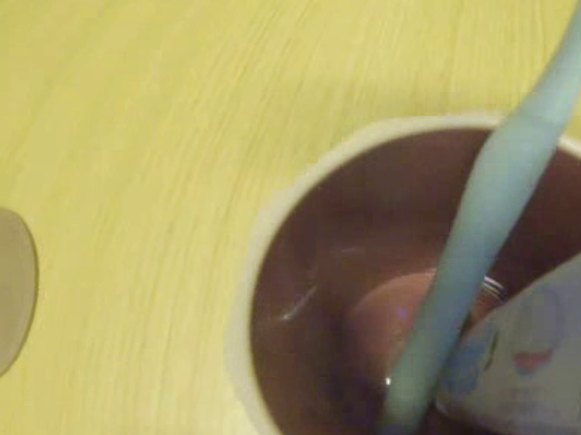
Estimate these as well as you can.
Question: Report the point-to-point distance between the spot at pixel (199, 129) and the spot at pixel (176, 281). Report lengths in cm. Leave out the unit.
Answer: 8

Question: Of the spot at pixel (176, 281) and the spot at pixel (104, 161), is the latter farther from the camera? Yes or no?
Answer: Yes.

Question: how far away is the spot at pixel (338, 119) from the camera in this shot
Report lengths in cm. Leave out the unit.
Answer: 21

